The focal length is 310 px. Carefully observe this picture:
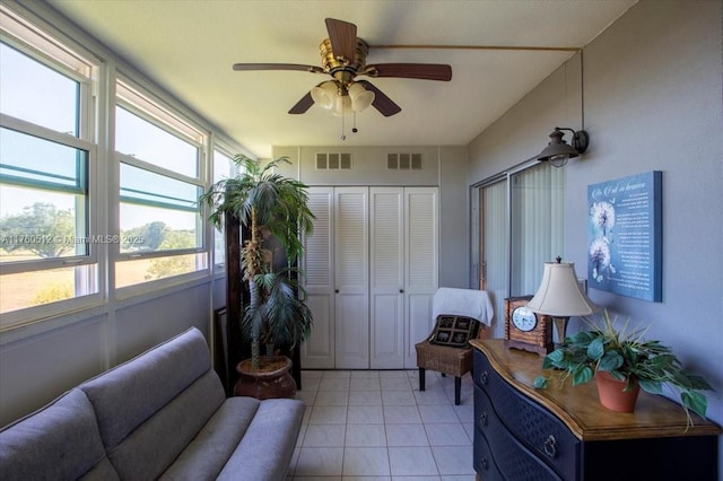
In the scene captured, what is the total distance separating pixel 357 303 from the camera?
3586mm

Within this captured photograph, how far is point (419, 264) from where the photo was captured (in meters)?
3.61

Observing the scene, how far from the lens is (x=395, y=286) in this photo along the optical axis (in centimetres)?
360

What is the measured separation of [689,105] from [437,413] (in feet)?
8.52

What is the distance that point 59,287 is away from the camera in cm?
150

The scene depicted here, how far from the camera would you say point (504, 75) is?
200 centimetres

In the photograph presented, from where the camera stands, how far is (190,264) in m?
2.64

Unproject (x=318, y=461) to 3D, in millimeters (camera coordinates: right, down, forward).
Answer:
(-297, 1509, 2094)

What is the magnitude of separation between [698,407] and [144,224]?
2.81m

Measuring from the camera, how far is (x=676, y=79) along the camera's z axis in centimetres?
119

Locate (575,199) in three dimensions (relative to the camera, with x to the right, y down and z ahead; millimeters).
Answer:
(1235, -238, 1768)

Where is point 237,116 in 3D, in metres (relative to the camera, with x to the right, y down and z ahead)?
(-1.10, -1.10, 2.72)

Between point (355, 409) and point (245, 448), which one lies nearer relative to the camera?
point (245, 448)

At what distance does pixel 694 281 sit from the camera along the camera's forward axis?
1.13 m

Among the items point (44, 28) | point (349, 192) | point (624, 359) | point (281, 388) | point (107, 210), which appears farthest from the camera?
point (349, 192)

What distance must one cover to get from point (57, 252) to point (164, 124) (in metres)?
1.29

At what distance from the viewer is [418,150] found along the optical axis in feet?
11.9

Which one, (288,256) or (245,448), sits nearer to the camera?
(245,448)

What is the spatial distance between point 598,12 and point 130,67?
8.49 ft

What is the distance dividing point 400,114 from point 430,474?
269cm

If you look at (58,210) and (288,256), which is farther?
(288,256)

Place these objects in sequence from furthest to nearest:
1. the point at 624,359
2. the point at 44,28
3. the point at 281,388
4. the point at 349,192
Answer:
the point at 349,192, the point at 281,388, the point at 44,28, the point at 624,359

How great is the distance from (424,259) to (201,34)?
9.39 feet
